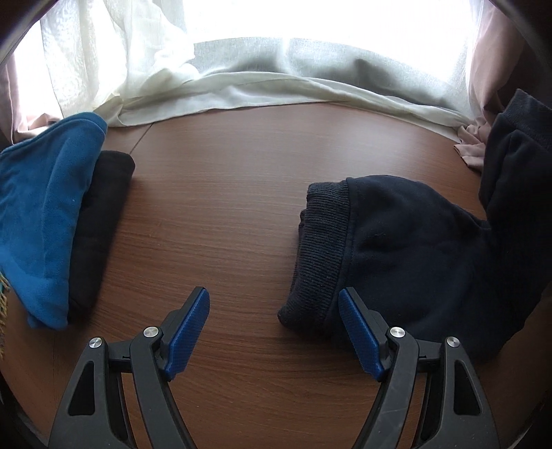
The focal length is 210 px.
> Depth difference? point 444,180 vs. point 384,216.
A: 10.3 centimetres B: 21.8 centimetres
A
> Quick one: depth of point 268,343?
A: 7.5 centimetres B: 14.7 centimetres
B
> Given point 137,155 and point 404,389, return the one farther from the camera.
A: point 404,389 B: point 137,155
B
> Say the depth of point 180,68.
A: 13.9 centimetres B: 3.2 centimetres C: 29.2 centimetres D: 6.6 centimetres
C
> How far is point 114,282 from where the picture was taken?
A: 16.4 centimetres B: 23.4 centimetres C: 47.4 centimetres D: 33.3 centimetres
A
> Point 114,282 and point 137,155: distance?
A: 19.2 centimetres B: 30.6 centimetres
A
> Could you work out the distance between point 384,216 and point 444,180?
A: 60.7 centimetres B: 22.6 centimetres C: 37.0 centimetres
B
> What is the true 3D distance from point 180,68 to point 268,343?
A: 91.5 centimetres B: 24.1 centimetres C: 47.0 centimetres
C
